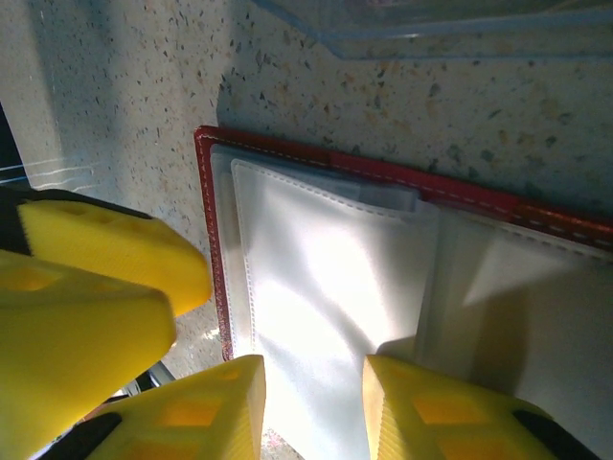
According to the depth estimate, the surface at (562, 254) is 2.4 inches from the camera.
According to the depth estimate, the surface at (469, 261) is 2.9 inches from the camera.
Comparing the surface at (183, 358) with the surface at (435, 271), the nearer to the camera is the surface at (435, 271).
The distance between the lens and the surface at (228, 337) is 6.4 inches.
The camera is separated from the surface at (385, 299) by 3.3 inches.
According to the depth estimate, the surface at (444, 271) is 3.0 inches from the camera.
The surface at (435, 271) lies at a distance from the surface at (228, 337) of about 4.3 inches.
